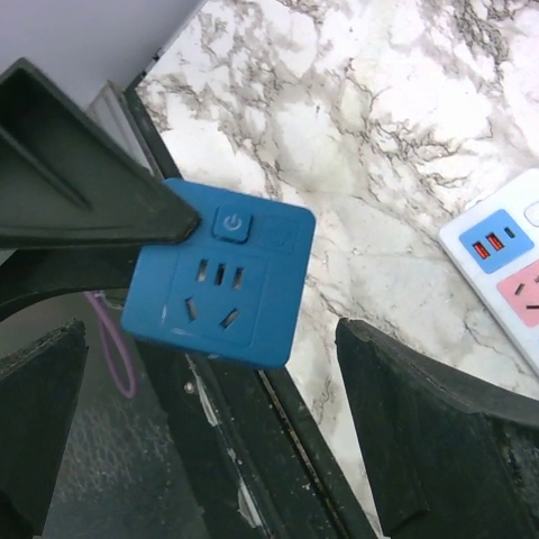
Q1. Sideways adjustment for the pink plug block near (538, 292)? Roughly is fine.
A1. right 0.20 m

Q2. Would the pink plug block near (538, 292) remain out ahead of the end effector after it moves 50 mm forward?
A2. yep

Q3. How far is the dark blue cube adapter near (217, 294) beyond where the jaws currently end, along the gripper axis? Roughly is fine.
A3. 0.01 m

